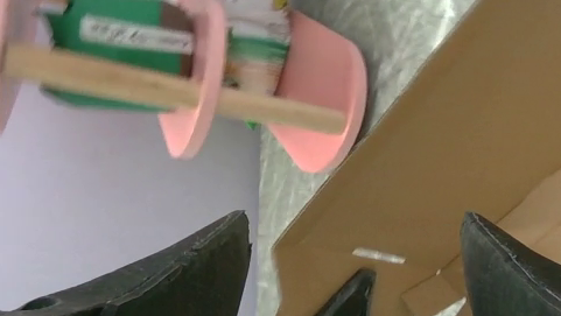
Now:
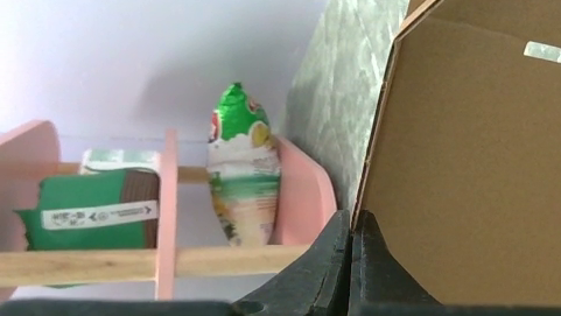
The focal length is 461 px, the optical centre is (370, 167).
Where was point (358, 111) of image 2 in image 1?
out of view
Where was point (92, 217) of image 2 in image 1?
[132, 37]
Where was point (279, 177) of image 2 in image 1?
[288, 47]
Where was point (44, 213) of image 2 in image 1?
[84, 22]
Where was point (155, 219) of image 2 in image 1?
[190, 54]
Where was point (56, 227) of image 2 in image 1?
[93, 40]
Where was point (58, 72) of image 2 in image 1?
out of view
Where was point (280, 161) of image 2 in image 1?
[291, 31]
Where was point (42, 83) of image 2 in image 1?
out of view
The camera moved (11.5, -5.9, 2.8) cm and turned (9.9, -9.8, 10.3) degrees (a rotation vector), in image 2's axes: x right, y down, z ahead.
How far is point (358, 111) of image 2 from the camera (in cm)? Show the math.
In image 1: out of view, so can't triangulate
Depth by eye ≈ 50.2 cm
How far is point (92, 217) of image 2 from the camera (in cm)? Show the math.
In image 1: (132, 37)
Lens distortion: small
Without the rotation = (132, 37) rotated by (-9.9, 9.8, -10.3) degrees = (218, 159)
Disparity in x = 218 - 92 = 126 px
Pixels from centre = 218 - 370 = -152 px
Depth = (focal length · move right - pixels from centre · move ahead) / disparity = (461 · 11.5 - (-152) · 2.8) / 126 = (5301.5 - (-425.6)) / 126 = 5727.1 / 126 = 45.5 cm
